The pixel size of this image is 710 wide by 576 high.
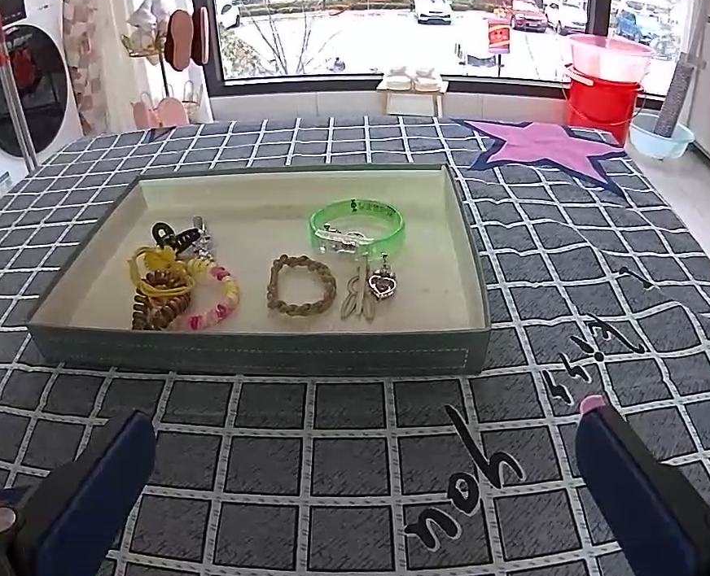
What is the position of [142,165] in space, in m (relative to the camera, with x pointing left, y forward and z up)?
(0.250, 0.540, 0.142)

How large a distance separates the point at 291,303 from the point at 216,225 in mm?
127

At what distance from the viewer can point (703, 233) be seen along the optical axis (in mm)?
1368

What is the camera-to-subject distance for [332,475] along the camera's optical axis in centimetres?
23.2

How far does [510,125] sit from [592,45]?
1471mm

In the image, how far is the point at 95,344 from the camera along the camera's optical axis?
0.274 meters

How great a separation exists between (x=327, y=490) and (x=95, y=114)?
6.920ft

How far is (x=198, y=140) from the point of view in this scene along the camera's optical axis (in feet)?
1.910

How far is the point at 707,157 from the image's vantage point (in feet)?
5.609

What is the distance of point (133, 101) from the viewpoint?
6.174ft

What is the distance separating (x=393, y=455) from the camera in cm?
24.0

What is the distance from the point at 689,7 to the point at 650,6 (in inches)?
7.62

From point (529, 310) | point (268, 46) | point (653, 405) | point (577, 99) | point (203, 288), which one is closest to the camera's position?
point (653, 405)

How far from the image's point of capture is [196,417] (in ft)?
0.852

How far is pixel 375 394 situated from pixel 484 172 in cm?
29.7

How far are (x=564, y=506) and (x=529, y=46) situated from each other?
218.5cm

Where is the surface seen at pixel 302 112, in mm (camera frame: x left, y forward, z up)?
(239, 2149, 787)

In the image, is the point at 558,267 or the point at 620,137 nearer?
the point at 558,267

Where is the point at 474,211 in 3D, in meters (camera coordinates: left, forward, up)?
(-0.102, 0.417, 0.065)

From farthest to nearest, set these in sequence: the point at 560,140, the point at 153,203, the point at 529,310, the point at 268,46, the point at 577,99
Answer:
the point at 268,46 > the point at 577,99 > the point at 560,140 > the point at 153,203 > the point at 529,310

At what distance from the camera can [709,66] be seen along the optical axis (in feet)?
5.080

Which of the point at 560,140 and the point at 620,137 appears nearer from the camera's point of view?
the point at 560,140
